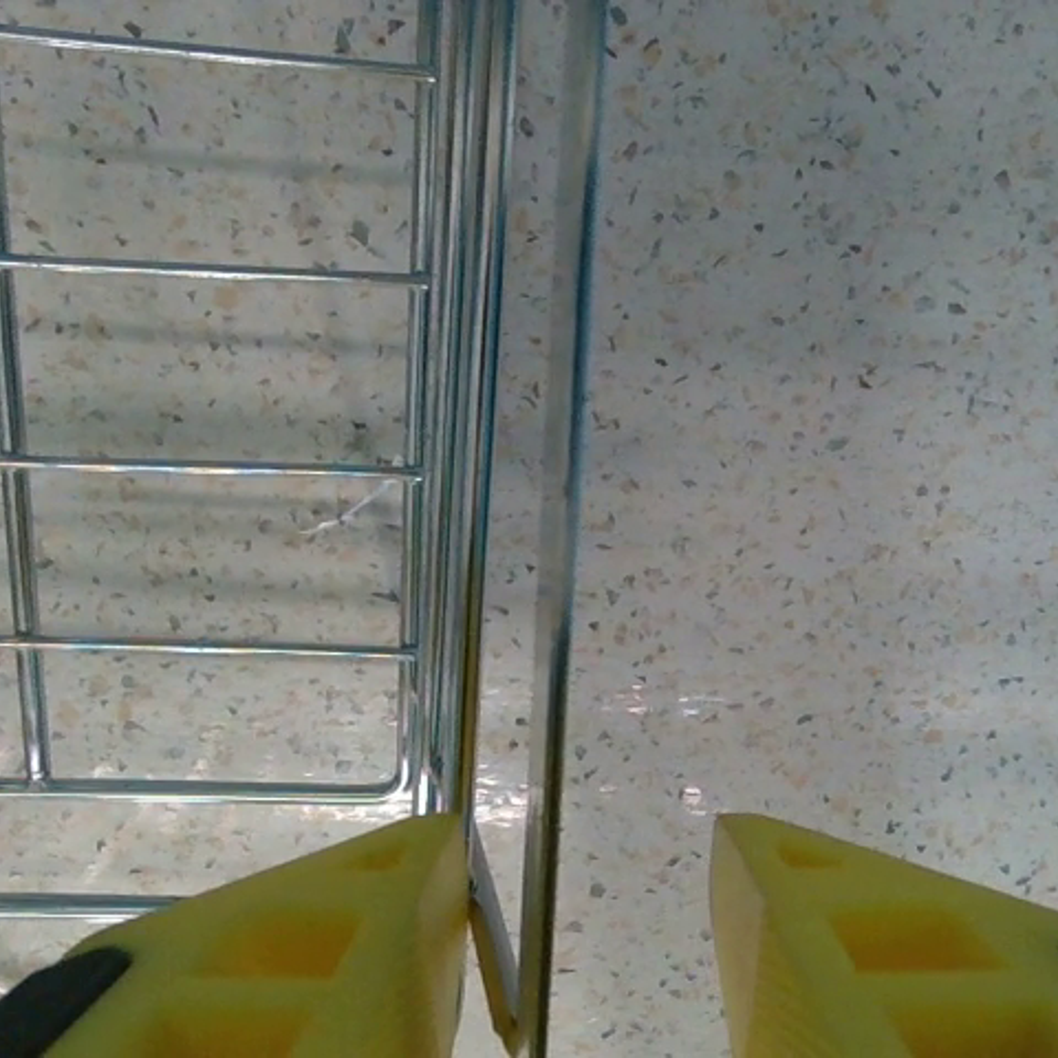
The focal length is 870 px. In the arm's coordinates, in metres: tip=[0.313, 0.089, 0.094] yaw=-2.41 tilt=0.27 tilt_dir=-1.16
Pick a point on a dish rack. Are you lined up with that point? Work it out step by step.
Dish rack: pixel (448, 89)
Going straight down, the gripper lands at: (549, 632)
Gap right in the picture ≈ -0.017 m
Gap up in the picture ≈ 0.098 m
Picture right, in the arm's axes = (cos(yaw), sin(yaw)) = (cos(-2.41), sin(-2.41)) = (-0.744, -0.668)
Picture up, in the arm's axes = (-sin(yaw), cos(yaw)) = (0.668, -0.744)
Move = gap right × picture right + gap up × picture up = -0.017 × (-0.744, -0.668) + 0.098 × (0.668, -0.744) = (0.078, -0.062) m
New position = tip + move = (0.313, 0.089) + (0.078, -0.062) = (0.391, 0.027) m
Length of the move = √(0.078² + (-0.062)²) = 0.100 m
Lined up (within 0.02 m)? 0.100 ≥ 0.02, so no
